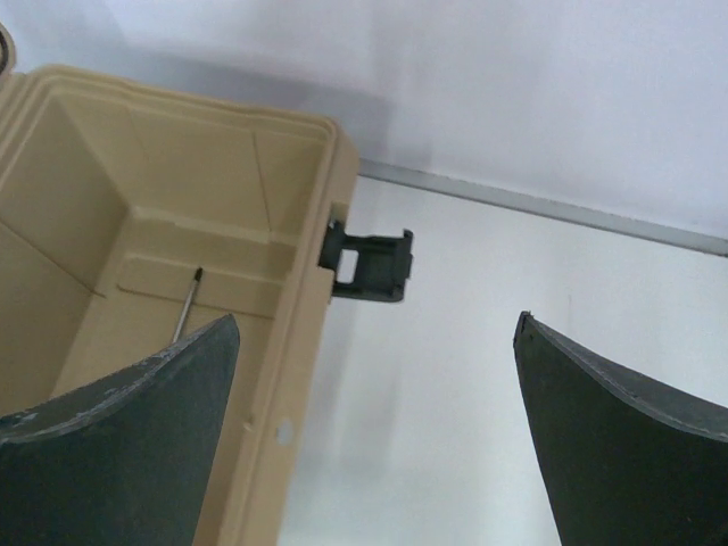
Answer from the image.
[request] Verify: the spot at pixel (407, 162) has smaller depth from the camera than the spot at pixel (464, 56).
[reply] No.
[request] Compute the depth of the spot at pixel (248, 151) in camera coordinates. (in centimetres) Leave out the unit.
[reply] 38.7
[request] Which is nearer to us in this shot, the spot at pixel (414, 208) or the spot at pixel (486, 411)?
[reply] spot at pixel (486, 411)
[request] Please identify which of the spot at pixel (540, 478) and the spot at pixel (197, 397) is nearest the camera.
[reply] spot at pixel (197, 397)
